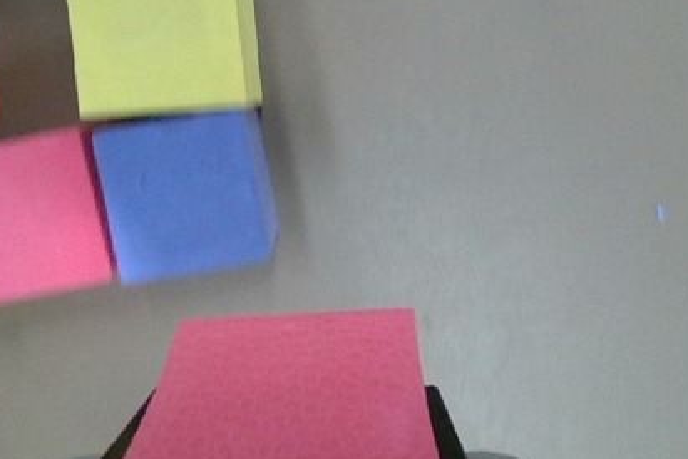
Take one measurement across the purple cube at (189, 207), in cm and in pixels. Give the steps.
Physical span ≈ 6.0 cm
Edge pixels: (173, 118), (201, 272)
Span in the image = sqrt((201 - 173)^2 + (272 - 118)^2) = 157 px
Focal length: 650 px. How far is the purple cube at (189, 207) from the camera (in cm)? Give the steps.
Depth = focal length * physical span / span in the image = 650 * 6.0 / 157 = 24.8 cm
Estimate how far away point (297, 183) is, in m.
0.30
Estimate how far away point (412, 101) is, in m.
0.30
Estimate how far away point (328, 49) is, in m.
0.30
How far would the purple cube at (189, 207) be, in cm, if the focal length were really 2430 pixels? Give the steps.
Depth = focal length * physical span / span in the image = 2430 * 6.0 / 157 = 92.9 cm
